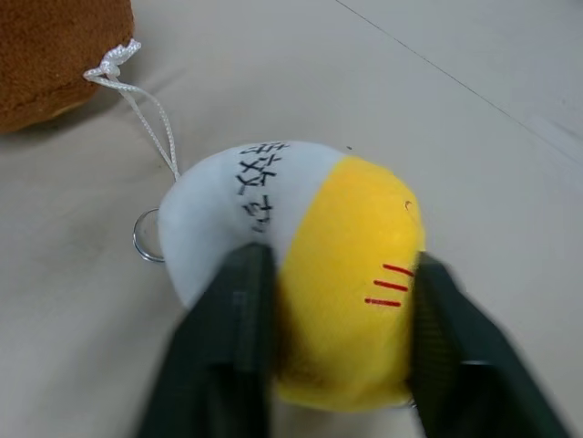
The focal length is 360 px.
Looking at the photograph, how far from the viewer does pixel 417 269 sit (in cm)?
7.9

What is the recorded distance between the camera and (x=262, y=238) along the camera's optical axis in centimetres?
8.8

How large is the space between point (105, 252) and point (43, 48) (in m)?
0.071

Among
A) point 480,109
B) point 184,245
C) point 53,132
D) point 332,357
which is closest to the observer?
point 332,357

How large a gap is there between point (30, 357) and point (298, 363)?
7.6 centimetres

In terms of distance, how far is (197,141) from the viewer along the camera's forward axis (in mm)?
136

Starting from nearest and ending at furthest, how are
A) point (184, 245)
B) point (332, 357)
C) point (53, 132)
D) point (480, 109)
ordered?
point (332, 357), point (184, 245), point (53, 132), point (480, 109)

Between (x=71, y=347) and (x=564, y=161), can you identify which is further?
(x=564, y=161)

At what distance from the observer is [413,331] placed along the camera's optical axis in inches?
2.94

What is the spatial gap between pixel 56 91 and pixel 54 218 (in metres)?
0.046

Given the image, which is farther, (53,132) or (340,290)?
(53,132)

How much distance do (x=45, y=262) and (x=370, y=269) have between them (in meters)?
0.100

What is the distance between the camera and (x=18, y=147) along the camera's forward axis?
0.123m

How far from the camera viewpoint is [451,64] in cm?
22.4

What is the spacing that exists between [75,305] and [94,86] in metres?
0.081

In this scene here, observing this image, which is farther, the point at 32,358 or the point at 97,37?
the point at 97,37

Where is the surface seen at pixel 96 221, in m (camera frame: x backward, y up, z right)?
(-0.120, -0.001, -0.064)

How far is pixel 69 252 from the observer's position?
0.373ft

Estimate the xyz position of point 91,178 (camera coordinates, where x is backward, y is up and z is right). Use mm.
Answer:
(-126, 14, -69)

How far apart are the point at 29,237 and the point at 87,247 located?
0.018 meters

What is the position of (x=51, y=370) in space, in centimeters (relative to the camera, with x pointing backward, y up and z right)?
(-9.6, -4.1, -6.3)

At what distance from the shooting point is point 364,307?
0.230ft

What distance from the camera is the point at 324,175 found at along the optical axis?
0.274 ft
